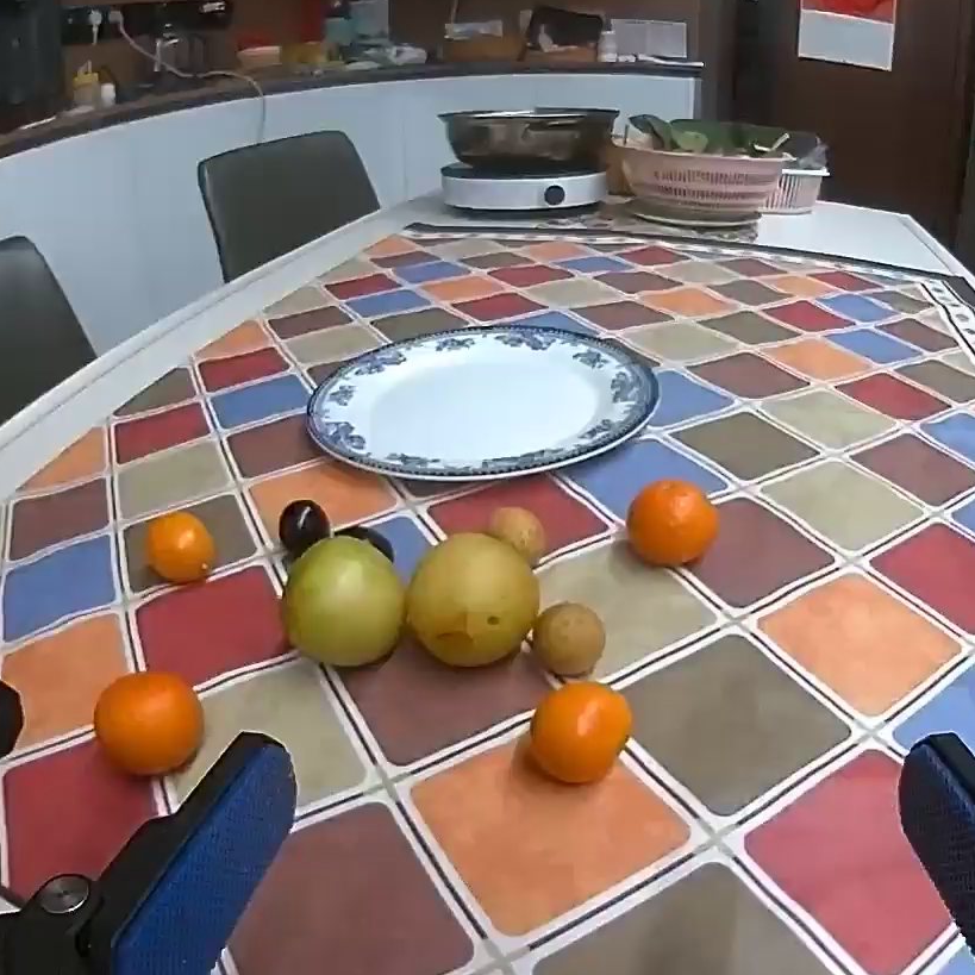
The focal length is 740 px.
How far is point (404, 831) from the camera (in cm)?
21.1
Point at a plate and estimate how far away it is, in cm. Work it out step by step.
Pixel: (498, 401)
Endpoints: (307, 423), (656, 382)
Span in pixels = sqrt((656 - 307)^2 + (423 - 382)^2) = 351 px
Real span: about 21.5 cm
Depth = focal length * real span / span in pixels = 740 * 21.5 / 351 = 45.3 cm
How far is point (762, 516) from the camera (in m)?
0.362
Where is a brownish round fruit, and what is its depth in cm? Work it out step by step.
Pixel: (570, 637)
Endpoints: (532, 639), (605, 639)
Span in pixels = 605 - 532 = 73 px
Real span: about 2.6 cm
Depth = focal length * real span / span in pixels = 740 * 2.6 / 73 = 26.4 cm
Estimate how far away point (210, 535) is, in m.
0.307
